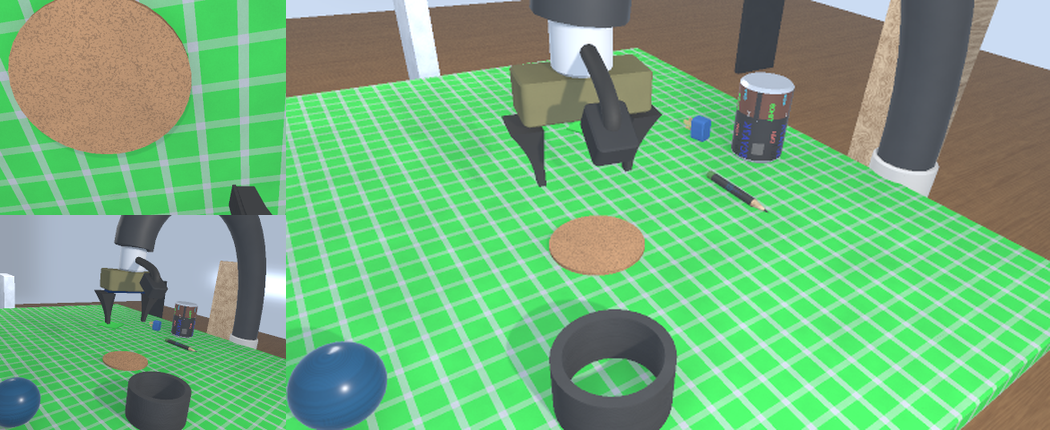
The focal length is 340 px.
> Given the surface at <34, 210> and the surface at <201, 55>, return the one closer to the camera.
surface at <201, 55>
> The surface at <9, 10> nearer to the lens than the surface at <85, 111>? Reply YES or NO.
YES
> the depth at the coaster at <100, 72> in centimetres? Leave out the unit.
19.1
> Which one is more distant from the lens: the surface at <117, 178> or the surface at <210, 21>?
surface at <117, 178>
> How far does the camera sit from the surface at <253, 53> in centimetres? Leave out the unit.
18.7
